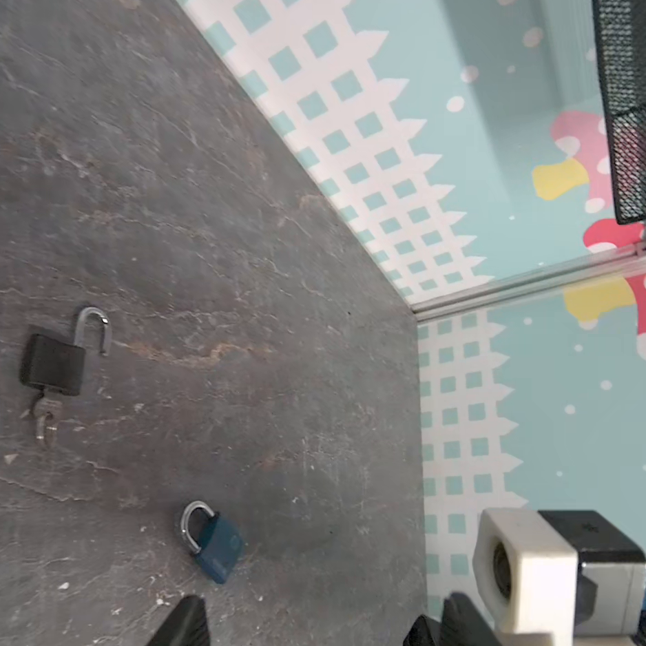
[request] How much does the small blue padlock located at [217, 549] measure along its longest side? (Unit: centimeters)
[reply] ~5.7 centimetres
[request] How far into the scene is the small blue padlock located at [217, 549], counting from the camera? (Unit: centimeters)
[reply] ~35.4 centimetres
